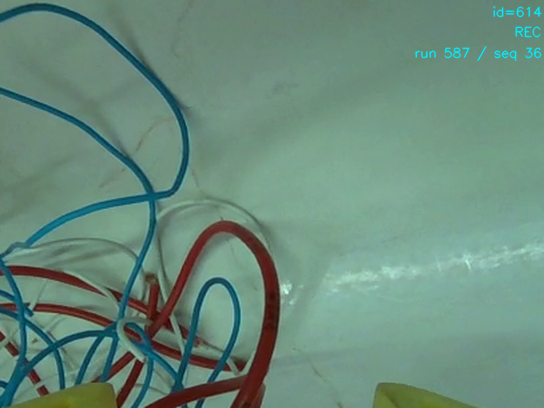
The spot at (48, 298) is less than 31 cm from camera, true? yes
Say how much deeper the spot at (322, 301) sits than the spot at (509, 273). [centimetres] 2.4
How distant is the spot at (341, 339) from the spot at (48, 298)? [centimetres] 11.9
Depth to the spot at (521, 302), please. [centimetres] 13.4
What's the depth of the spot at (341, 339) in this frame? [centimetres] 15.9
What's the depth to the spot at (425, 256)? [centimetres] 13.8
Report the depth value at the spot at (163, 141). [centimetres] 15.2
